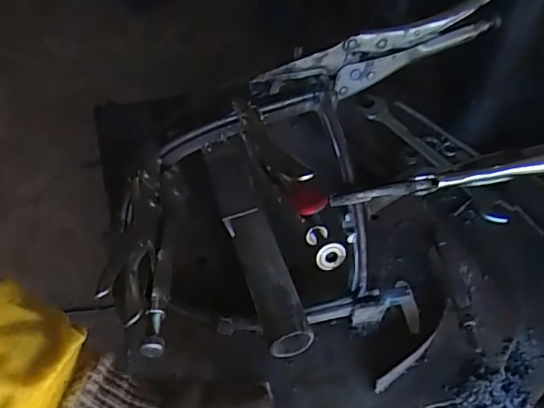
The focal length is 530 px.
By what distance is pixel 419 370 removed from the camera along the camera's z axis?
397 mm

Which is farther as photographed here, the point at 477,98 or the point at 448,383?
the point at 477,98

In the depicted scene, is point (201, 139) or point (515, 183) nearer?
point (201, 139)

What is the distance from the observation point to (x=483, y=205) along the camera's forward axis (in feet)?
1.71

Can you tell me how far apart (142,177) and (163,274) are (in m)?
0.08

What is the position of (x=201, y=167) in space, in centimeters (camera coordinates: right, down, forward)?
(-5.4, -2.8, 41.5)

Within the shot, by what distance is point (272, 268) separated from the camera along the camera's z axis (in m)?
0.40

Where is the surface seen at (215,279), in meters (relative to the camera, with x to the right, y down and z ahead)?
(-0.046, 0.061, 0.437)

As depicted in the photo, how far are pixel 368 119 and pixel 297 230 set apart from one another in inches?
8.05

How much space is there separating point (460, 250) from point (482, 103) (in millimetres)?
164

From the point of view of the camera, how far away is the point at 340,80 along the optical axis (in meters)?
0.42

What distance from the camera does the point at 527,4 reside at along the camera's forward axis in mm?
440

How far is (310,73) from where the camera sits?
1.365 feet

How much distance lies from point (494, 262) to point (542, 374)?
0.10m

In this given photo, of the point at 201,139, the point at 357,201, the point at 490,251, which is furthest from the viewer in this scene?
the point at 490,251

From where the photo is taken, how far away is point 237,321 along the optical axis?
16.08 inches

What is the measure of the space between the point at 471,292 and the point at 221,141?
9.35 inches

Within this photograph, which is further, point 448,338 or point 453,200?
point 453,200

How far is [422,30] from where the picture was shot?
0.41 m

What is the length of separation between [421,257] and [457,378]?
104mm

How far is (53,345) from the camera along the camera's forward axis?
263 mm

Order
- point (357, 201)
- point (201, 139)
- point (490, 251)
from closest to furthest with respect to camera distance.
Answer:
point (357, 201) < point (201, 139) < point (490, 251)

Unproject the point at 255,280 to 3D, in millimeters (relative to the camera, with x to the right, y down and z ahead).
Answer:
(-12, 57, 395)
